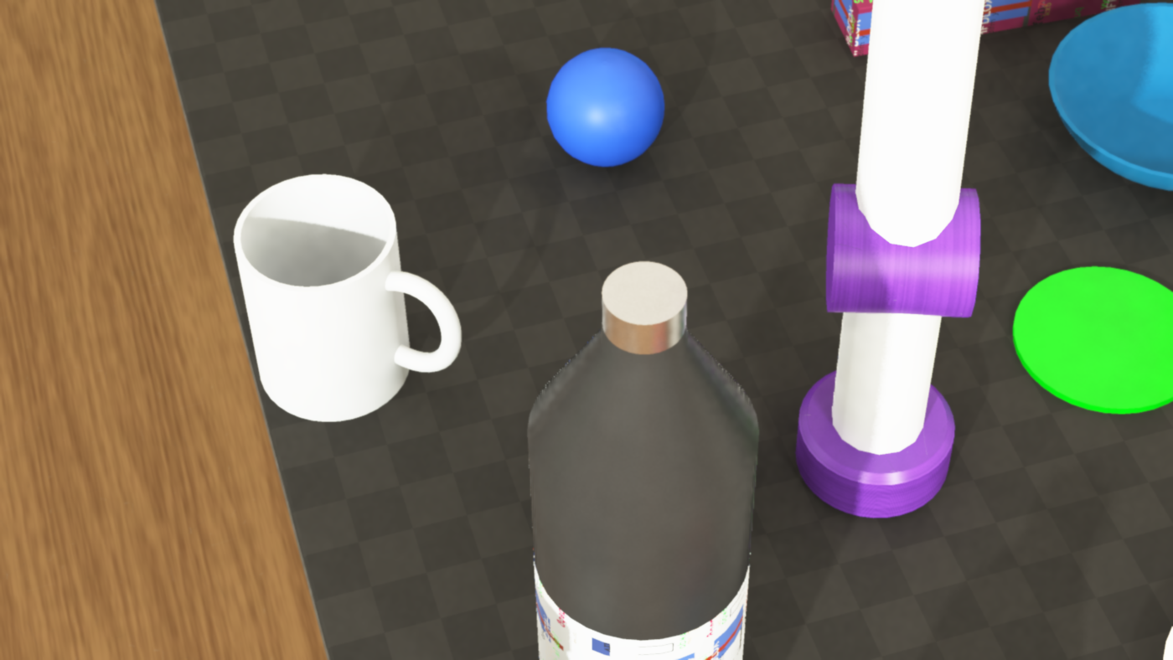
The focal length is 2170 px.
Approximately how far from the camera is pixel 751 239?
3.962ft

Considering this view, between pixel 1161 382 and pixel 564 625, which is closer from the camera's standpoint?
pixel 564 625

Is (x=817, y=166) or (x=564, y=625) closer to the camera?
(x=564, y=625)

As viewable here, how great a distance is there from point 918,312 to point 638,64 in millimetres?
301

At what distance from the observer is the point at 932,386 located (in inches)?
43.08

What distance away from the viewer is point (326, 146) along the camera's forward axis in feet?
4.137

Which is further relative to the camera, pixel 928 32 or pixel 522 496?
pixel 522 496

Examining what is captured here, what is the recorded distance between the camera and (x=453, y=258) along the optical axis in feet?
3.941

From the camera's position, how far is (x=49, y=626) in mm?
2135

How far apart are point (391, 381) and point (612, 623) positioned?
12.36 inches

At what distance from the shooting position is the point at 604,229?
121.4 centimetres

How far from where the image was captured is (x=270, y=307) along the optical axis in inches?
42.07

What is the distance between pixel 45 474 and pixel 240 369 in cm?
23.4

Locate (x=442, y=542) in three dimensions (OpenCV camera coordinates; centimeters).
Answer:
(-7.1, 10.5, 107.6)

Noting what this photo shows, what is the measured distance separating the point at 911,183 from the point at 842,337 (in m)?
0.116

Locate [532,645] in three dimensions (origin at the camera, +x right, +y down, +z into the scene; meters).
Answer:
(-0.026, 0.150, 1.036)

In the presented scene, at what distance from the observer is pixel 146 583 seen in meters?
2.167
